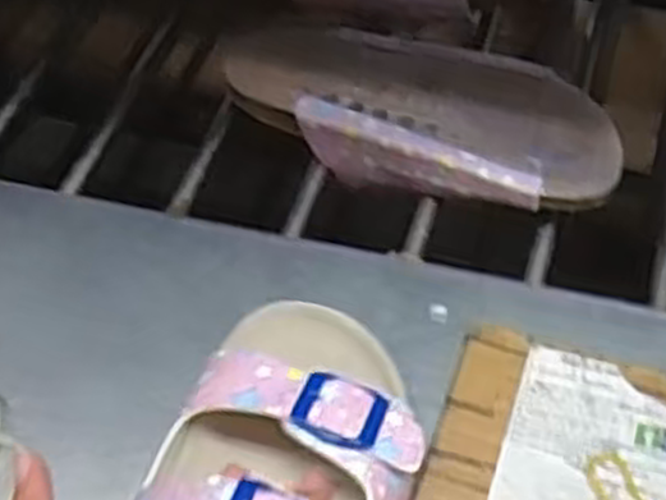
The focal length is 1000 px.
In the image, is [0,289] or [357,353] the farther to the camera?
[0,289]

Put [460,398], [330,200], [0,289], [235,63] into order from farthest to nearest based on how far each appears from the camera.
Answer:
[330,200] → [235,63] → [0,289] → [460,398]

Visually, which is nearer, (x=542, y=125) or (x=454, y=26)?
(x=542, y=125)

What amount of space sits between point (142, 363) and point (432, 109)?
19.4cm

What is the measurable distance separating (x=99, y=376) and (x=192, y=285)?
5.5cm

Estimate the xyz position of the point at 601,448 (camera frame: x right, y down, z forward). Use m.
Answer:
(0.106, 0.079, 0.389)

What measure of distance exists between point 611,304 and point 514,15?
0.780 ft

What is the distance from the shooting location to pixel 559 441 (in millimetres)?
392

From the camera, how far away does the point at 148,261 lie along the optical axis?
0.470 meters

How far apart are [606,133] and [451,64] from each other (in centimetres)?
9.3

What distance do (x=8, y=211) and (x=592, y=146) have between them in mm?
289

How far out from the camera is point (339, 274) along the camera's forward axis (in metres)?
0.457

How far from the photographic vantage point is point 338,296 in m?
0.443

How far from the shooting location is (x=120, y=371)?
0.446 m

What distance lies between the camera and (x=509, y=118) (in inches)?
20.10

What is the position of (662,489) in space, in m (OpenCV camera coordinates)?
(0.127, 0.092, 0.376)

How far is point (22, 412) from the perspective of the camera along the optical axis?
44.1 centimetres

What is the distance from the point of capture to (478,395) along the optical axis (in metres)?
0.406

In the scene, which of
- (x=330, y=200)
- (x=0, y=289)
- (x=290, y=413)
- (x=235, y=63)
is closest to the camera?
(x=290, y=413)

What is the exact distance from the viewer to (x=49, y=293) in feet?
1.545

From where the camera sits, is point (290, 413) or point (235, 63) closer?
point (290, 413)

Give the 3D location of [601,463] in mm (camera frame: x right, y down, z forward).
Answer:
(105, 84, 385)

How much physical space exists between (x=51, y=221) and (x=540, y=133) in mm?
244
